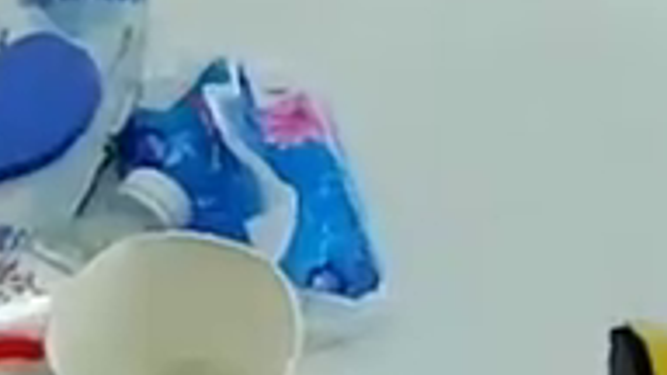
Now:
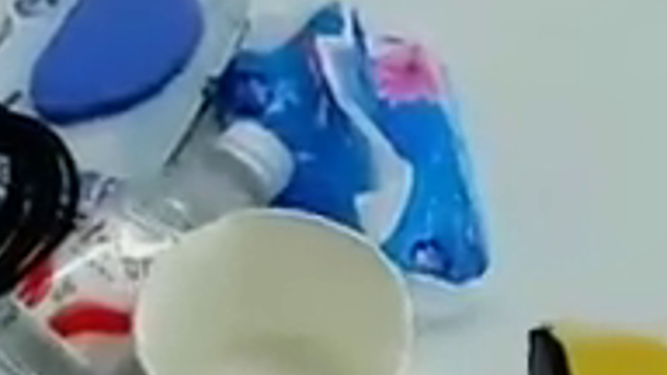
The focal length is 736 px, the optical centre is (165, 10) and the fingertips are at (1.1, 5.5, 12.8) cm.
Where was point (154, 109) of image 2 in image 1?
[61, 167]
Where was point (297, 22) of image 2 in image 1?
[188, 81]
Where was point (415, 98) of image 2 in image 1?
[302, 140]
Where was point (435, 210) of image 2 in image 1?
[328, 237]
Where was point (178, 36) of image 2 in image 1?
[80, 101]
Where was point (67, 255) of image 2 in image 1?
out of view
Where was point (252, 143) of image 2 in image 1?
[151, 186]
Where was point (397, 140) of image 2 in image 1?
[284, 173]
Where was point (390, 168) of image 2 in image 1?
[277, 194]
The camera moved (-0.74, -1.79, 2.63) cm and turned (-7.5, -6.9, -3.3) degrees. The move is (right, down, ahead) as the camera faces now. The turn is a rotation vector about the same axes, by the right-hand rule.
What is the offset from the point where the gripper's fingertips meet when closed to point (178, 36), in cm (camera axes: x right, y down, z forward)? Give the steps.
Same point in image 1: (80, 101)
Lens distortion: small
With the camera's turn undone = (80, 101) rotated by (7.5, 6.9, 3.3) degrees = (167, 1)
Shift in y = 1 - 36 = -35 px
Pixels from centre = 1 - 10 = -9 px
Depth = (focal length * move down - pixels from centre * move ahead) / shift = (736 * (-1.79) - (-9) * 2.63) / (-35) = (-1317.44 - (-23.67)) / (-35) = -1293.77 / (-35) = 37.0 cm
Right of the camera = (x - centre x) * depth / focal length = (178 - 165) * 37.0 / 736 = 0.7 cm
Down from the camera = (y - centre y) * depth / focal length = (36 - 10) * 37.0 / 736 = 1.3 cm
From the fingertips = (right, down, depth) - fingertips = (0.7, 1.3, 37.0) - (1.1, 5.5, 12.8) = (-0.4, -4.2, 24.2) cm
Between the fingers? no
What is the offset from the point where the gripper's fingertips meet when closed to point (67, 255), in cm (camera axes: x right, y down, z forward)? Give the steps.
Same point in image 1: out of view, so can't triangulate
Depth ≈ 24.6 cm
Right of the camera ≈ -3.4 cm
Down from the camera ≈ 8.6 cm
From the fingertips = (right, down, depth) - fingertips = (-3.4, 8.6, 24.6) - (1.1, 5.5, 12.8) = (-4.5, 3.1, 11.8) cm
Between the fingers? no
